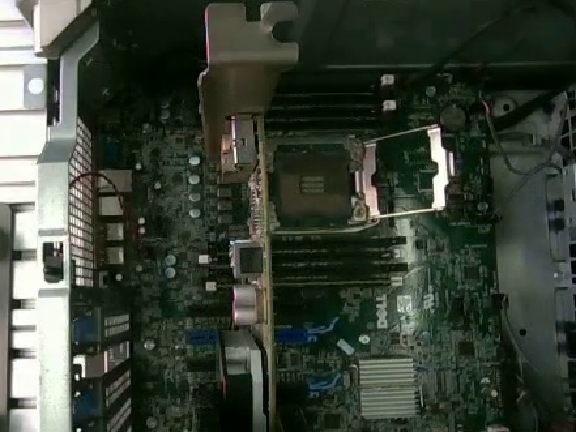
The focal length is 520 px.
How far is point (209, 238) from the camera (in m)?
0.401
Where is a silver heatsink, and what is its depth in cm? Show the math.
Pixel: (385, 377)
Endpoints: (386, 356), (390, 417)
Apparent size = sqrt((390 - 386)^2 + (417 - 356)^2) = 61 px
Real size: about 4.6 cm
Distance from the camera = focal length * real size / apparent size = 520 * 4.6 / 61 = 39.2 cm
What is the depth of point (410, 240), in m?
0.401
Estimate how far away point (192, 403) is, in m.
0.385
